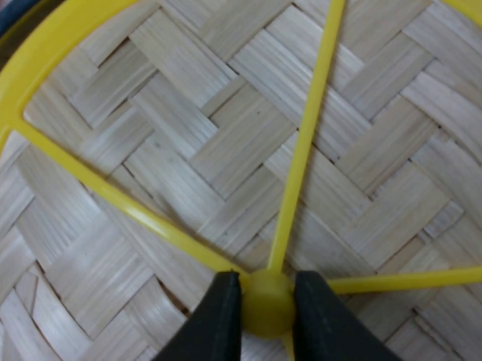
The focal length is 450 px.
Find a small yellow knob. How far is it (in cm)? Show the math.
Position in the image: (267, 297)
Endpoints: (268, 271), (268, 338)
Apparent span = 338 − 271 = 67 px
Actual span ≈ 1.6 cm
Distance from the camera = focal length × actual span / apparent span = 450 × 1.6 / 67 = 10.7 cm
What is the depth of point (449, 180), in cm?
12.8
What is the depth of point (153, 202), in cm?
13.5
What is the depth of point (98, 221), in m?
0.135
